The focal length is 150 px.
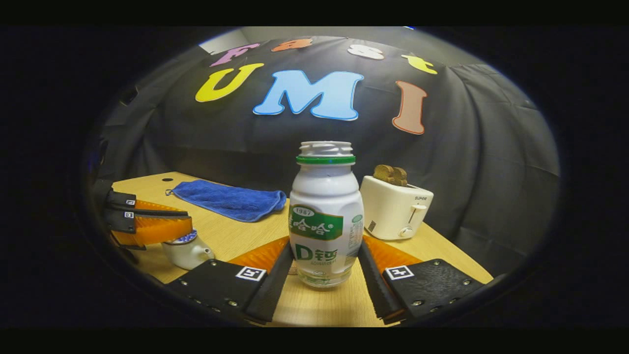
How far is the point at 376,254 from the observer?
9.9cm

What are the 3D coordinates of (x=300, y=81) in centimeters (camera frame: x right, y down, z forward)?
(-4.9, -42.5, 37.5)

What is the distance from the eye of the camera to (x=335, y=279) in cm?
11.8

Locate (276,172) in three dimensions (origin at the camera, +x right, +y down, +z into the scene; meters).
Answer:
(-0.130, -0.063, 0.490)

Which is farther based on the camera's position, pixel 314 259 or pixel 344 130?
pixel 344 130

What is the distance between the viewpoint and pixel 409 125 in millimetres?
392

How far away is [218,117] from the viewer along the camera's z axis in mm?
435

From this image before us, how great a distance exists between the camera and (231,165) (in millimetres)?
496

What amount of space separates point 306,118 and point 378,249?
454 mm

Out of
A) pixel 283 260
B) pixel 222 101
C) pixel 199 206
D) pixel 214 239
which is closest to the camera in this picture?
pixel 283 260

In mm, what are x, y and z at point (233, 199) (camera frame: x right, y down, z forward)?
(-218, 33, 353)

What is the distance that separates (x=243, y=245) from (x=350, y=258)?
197 mm

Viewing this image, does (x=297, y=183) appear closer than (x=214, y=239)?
Yes

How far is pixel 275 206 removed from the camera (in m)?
0.377

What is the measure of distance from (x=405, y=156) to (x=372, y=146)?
0.134 meters

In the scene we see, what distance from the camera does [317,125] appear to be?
0.431m

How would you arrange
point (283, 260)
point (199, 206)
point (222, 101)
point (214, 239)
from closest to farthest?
point (283, 260)
point (214, 239)
point (199, 206)
point (222, 101)

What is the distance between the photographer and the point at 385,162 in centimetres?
45.0

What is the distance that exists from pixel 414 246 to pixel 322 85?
0.626m

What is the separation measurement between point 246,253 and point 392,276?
106 millimetres

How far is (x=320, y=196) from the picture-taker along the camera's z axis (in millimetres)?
93

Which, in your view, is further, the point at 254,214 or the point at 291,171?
the point at 291,171

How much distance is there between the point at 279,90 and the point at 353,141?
1.094 ft
